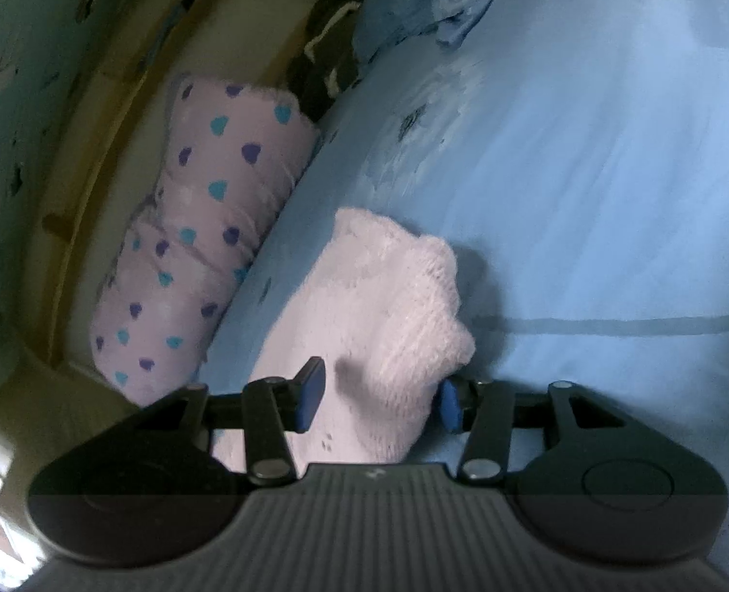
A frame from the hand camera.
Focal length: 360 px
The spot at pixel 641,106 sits 10 centimeters from the camera.
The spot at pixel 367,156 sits 40 centimeters from the camera.
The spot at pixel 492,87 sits 22 centimeters from the camera.
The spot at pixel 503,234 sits 15 centimeters from the camera.
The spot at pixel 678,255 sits 8 centimeters from the camera.
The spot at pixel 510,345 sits 13 centimeters from the camera.
